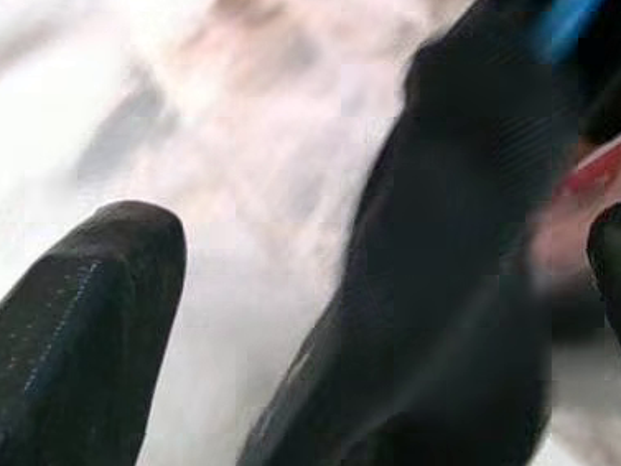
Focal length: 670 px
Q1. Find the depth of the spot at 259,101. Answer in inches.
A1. 40.5

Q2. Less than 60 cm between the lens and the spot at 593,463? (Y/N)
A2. N

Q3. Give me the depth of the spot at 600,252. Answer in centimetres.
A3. 9.8

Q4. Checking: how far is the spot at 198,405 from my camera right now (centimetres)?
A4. 80.6

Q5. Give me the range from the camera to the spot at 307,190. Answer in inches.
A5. 38.7

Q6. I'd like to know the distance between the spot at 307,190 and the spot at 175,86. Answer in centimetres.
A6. 25.1

